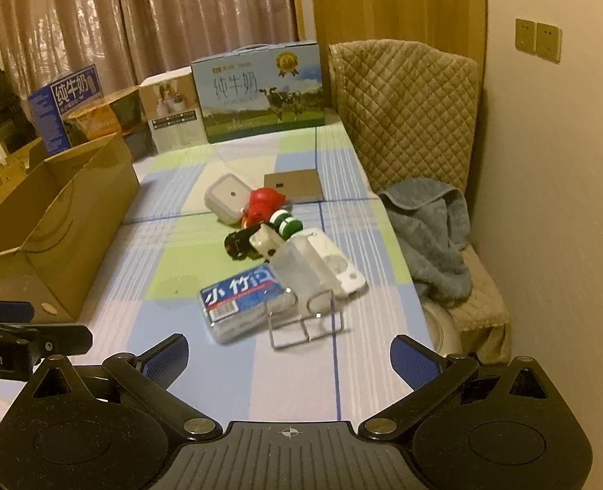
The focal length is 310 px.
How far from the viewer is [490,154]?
0.79 meters

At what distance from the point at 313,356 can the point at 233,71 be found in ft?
1.91

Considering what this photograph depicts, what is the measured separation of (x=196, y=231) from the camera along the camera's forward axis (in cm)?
43.3

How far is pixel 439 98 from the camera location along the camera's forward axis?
71.0 centimetres

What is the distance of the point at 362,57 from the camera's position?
2.165 feet

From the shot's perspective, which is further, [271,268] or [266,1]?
[266,1]

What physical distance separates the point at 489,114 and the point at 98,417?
1021 millimetres

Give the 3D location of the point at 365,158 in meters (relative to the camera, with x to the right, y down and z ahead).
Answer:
(0.174, -0.235, 0.809)

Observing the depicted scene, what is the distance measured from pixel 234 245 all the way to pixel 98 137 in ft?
1.76

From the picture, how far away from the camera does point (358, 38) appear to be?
0.66 m

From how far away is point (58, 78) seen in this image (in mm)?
540

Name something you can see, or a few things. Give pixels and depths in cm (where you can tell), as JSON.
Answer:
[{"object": "flat brown card", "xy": [293, 184], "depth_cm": 48.5}, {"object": "quilted chair", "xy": [406, 110], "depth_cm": 73.7}, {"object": "grey towel", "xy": [435, 242], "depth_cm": 71.7}, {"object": "blue-labelled clear box", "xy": [243, 308]}, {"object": "wire rack", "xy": [305, 320]}, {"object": "white square container", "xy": [226, 194], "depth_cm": 42.5}]

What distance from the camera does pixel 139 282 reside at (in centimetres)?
36.1

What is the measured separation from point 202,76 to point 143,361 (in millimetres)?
648

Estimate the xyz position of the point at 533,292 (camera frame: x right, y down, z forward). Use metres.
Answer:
(0.612, 0.114, 0.639)

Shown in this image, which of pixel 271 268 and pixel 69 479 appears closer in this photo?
pixel 69 479

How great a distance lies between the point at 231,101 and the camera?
0.62 m
